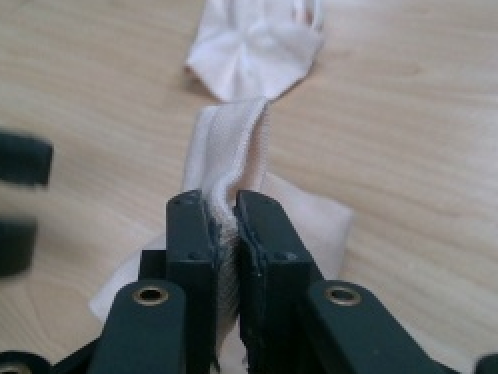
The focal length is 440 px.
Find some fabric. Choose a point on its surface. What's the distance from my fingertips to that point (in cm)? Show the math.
Where the fingertips would meet: at (219, 229), depth ≈ 11.2 cm
Fabric: at (259, 39), depth ≈ 27.4 cm
Ahead = object depth − fingertip depth = 27.4 − 11.2 = 16.2 cm
Right of the fingertips ≈ 3.8 cm
Down from the fingertips ≈ -11.1 cm
Distance = √(ahead² + right² + down²) = √(16.2² + 3.8² + (-11.1)²) = 20.0 cm
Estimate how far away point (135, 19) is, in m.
0.349
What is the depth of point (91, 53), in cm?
32.8
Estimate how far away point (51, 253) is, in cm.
21.2
